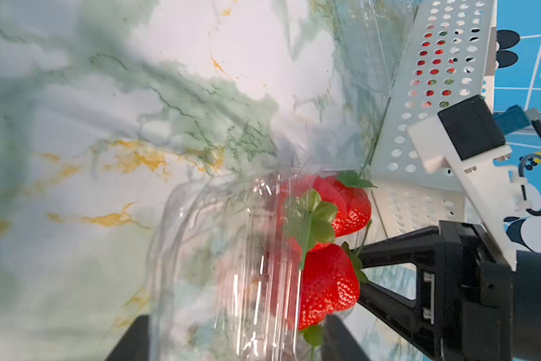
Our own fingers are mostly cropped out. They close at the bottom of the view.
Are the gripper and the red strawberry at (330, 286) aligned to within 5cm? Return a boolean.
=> False
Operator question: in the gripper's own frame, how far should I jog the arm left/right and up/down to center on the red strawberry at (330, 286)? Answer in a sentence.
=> To line the gripper up with the red strawberry at (330, 286) in its own frame, it should move 5.8cm right and 7.7cm down.
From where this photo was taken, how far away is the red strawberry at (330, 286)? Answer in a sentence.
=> The distance between the lens and the red strawberry at (330, 286) is 20.5cm.
